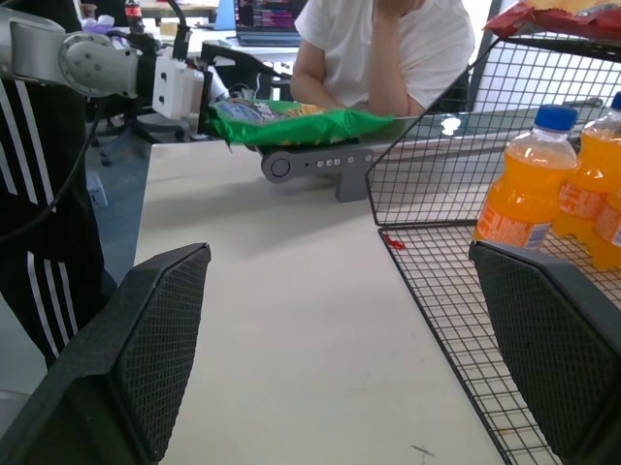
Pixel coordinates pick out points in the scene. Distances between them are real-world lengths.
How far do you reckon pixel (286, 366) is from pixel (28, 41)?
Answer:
It comes to 36.9 cm.
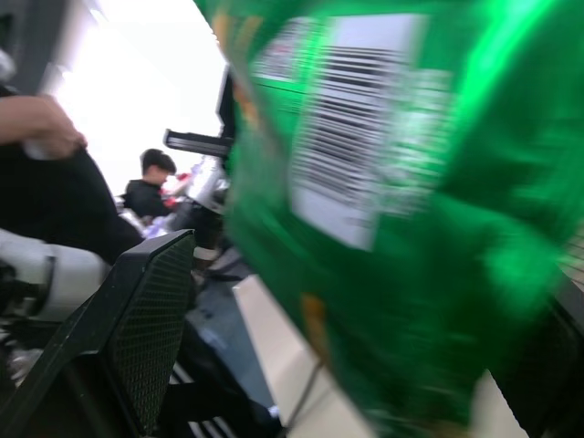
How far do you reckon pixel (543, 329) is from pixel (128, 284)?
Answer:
It comes to 7.6 cm.
